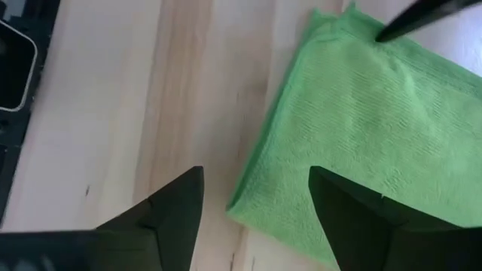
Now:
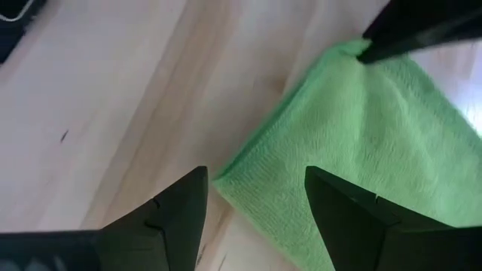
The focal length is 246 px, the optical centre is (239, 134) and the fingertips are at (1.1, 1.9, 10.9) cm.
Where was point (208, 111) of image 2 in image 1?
[202, 136]
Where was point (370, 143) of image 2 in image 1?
[367, 128]
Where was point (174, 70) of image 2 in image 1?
[161, 106]
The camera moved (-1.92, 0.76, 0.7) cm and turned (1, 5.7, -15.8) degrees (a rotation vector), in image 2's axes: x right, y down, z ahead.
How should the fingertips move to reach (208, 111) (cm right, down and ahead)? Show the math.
Same point in image 1: (202, 136)
Lens distortion: small
Corrected for the turn = (202, 136) rotated by (-1, -5.7, 15.8) degrees = (177, 127)
Parallax in x = 177 - 208 = -31 px
Pixels from centre = 177 - 239 = -62 px
Depth = (focal length * move right - pixels from centre * move ahead) / parallax = (246 * (-1.92) - (-62) * 0.7) / (-31) = (-472.32 - (-43.4)) / (-31) = -428.92 / (-31) = 13.8 cm
Right of the camera = (x - centre x) * depth / focal length = (208 - 239) * 13.8 / 246 = -1.7 cm
Down from the camera = (y - centre y) * depth / focal length = (111 - 134) * 13.8 / 246 = -1.3 cm
Offset = (right, down, depth) - fingertips = (-1.7, -1.3, 13.8) - (1.1, 1.9, 10.9) = (-2.8, -3.2, 2.9) cm
Between the fingers? no
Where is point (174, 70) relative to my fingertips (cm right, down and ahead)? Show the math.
Same point in image 1: (161, 106)
Lens distortion: small
Corrected for the turn = (161, 106) rotated by (-1, -5.7, 15.8) degrees = (144, 85)
Parallax in x = 144 - 174 = -30 px
Pixels from centre = 144 - 239 = -95 px
Depth = (focal length * move right - pixels from centre * move ahead) / parallax = (246 * (-1.92) - (-95) * 0.7) / (-30) = (-472.32 - (-66.5)) / (-30) = -405.82 / (-30) = 13.5 cm
Right of the camera = (x - centre x) * depth / focal length = (174 - 239) * 13.5 / 246 = -3.6 cm
Down from the camera = (y - centre y) * depth / focal length = (70 - 134) * 13.5 / 246 = -3.5 cm
Offset = (right, down, depth) - fingertips = (-3.6, -3.5, 13.5) - (1.1, 1.9, 10.9) = (-4.7, -5.4, 2.6) cm
Between the fingers? no
